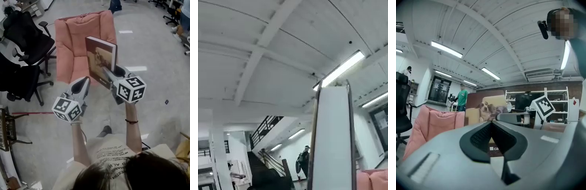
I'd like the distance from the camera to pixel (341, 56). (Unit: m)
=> 2.42
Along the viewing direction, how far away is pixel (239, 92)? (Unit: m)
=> 2.54
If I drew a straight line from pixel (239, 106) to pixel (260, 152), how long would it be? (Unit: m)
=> 4.16
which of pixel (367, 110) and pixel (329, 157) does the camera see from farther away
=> pixel (367, 110)
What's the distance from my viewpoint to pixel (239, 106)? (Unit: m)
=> 2.90
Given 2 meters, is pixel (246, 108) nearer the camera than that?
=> no
